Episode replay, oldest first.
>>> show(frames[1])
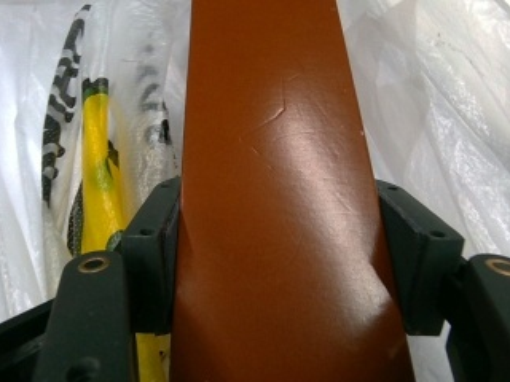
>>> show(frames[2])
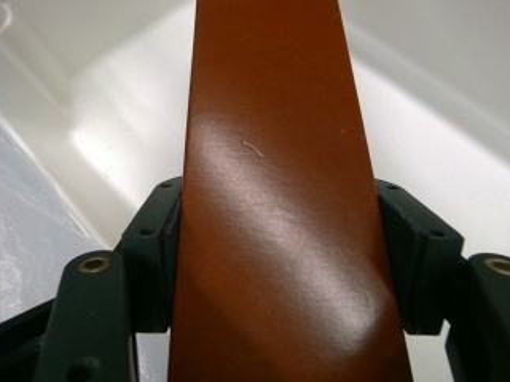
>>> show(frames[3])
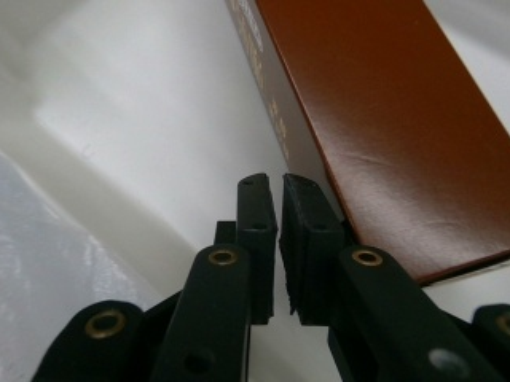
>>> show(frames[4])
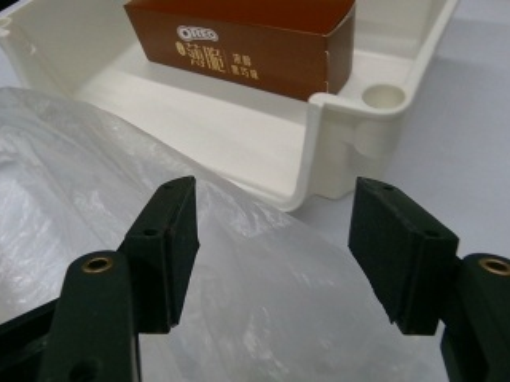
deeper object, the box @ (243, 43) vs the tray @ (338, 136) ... The box
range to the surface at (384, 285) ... 8.6 cm
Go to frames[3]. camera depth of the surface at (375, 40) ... 9.7 cm
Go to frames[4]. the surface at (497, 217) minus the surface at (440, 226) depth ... 10.5 cm
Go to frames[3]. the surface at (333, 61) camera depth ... 9.6 cm
